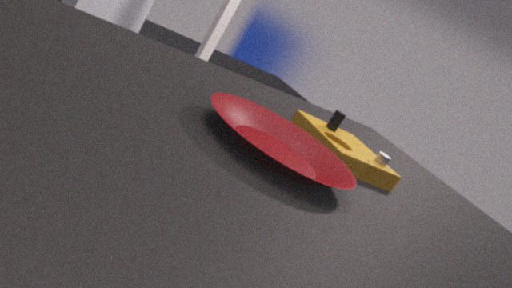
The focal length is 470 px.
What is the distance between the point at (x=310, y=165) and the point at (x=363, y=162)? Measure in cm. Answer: 11 centimeters
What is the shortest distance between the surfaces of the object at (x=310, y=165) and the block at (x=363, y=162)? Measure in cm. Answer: 2 centimeters
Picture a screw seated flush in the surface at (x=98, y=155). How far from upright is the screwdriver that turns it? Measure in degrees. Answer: 0°
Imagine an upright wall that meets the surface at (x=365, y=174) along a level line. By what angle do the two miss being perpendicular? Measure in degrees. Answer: 90°
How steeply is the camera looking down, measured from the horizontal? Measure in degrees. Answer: 16°
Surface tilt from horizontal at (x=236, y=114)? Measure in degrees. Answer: 26°
